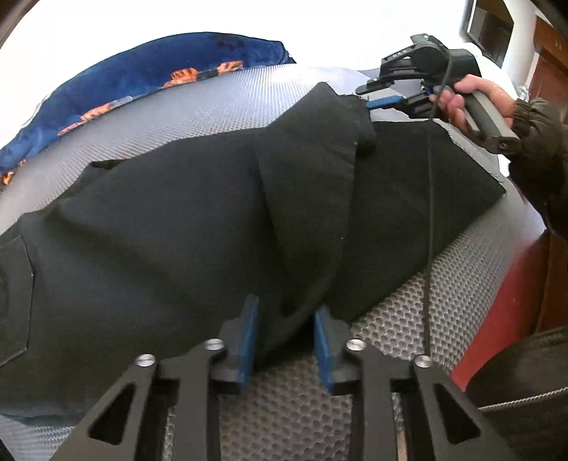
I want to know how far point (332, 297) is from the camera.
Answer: 0.134 metres
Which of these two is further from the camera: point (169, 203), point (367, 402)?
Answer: point (169, 203)
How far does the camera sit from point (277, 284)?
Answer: 0.130 metres
